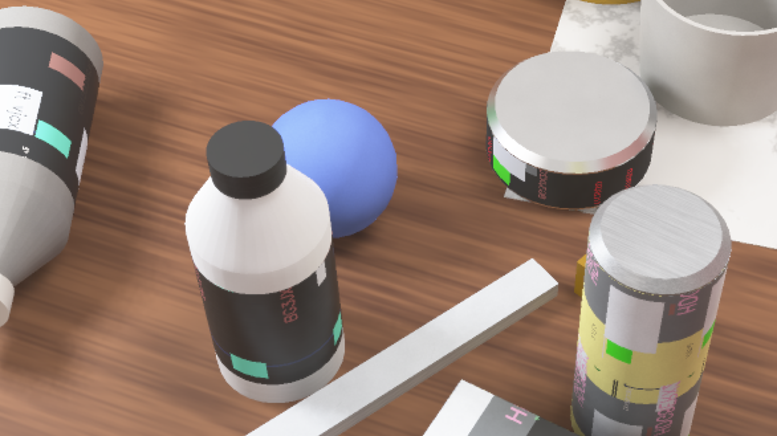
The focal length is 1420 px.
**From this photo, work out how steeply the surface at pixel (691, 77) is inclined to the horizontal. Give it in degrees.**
Approx. 86 degrees

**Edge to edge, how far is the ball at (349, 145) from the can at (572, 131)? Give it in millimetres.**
Approx. 50 millimetres

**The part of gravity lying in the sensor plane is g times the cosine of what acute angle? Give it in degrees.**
Approx. 50 degrees

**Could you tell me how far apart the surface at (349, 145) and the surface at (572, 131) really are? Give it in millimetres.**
Approx. 114 millimetres

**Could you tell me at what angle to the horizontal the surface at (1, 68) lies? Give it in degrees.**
Approx. 3 degrees

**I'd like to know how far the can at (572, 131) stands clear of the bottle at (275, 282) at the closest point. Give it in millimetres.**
Approx. 113 millimetres

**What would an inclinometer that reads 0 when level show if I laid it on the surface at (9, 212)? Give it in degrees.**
Approx. 45 degrees

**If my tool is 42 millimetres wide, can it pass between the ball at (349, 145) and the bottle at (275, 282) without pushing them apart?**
No

